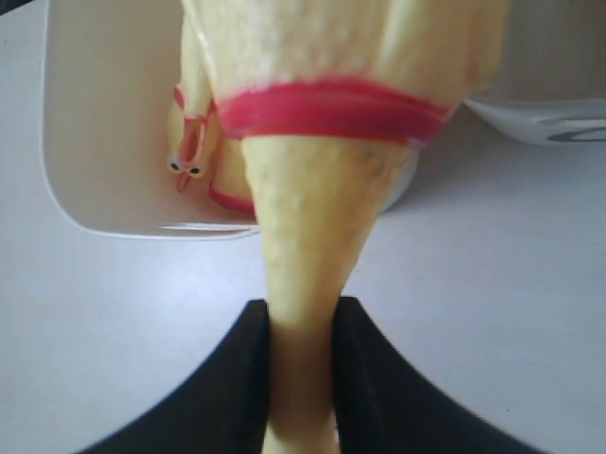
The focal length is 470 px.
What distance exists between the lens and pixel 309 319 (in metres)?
0.100

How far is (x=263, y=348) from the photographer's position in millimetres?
95

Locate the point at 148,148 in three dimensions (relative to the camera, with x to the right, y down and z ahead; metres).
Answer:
(-0.094, -0.036, 0.285)

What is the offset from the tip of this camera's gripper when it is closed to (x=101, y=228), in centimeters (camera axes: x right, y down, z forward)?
(-9.5, -2.2, 10.4)

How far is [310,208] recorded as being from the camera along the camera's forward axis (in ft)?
0.307

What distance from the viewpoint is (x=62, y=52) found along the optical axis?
0.829 ft

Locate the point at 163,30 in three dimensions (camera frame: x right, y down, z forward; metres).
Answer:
(-0.087, -0.110, 0.294)

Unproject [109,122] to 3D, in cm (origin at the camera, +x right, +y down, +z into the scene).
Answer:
(-11.0, -4.8, 26.7)

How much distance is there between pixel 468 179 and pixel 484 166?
11 mm

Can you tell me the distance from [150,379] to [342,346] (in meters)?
0.358

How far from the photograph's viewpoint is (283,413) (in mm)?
102

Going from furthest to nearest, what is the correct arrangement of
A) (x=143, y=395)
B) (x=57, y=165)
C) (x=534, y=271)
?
1. (x=143, y=395)
2. (x=534, y=271)
3. (x=57, y=165)

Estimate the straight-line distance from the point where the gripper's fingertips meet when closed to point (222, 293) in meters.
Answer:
0.258

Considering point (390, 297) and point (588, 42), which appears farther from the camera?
point (390, 297)

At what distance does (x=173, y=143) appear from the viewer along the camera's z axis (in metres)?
0.284

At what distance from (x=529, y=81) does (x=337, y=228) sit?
0.708 feet

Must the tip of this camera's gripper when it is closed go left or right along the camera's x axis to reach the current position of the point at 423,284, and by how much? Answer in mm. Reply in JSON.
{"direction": "right", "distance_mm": 76}

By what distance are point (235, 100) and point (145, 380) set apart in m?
0.375

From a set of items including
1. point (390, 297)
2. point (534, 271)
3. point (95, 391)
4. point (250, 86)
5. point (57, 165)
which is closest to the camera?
point (250, 86)

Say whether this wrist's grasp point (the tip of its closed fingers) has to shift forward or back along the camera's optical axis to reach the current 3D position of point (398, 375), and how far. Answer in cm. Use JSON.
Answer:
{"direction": "back", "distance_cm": 4.0}

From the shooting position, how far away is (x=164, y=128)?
11.51 inches

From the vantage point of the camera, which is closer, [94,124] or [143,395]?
[94,124]

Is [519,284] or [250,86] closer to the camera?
[250,86]

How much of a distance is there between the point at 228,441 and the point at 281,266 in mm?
42

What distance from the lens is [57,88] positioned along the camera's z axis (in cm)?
24.8

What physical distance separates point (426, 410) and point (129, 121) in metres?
0.253

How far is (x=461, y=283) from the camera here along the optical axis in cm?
27.9
